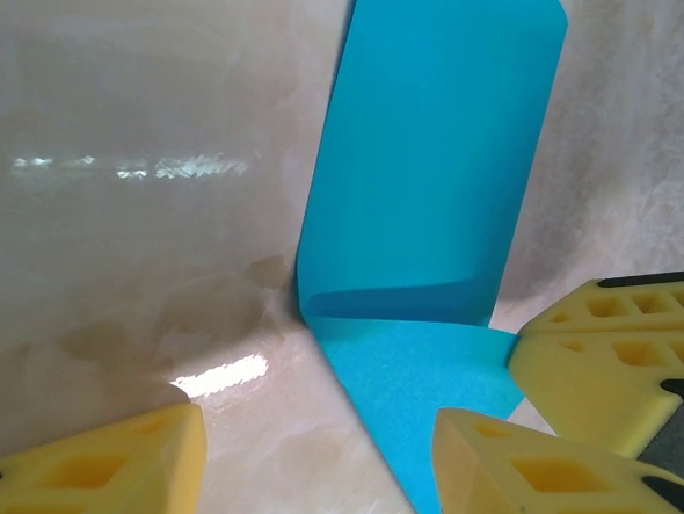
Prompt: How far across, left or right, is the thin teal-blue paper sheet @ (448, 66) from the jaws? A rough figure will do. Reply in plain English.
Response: Something like 34 mm right.

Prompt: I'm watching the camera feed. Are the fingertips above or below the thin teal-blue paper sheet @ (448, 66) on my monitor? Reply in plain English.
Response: The fingertips appear below the thin teal-blue paper sheet @ (448, 66) in the camera image.

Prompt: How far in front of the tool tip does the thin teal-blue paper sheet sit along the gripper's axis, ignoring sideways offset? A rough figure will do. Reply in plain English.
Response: 64 mm from the fingertips.

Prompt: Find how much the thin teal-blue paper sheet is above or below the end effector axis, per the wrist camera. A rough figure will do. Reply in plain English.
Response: Should be 65 mm up.

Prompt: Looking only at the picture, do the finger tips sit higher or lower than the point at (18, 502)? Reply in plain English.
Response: In the picture, the finger tips appear higher than the point at (18, 502).

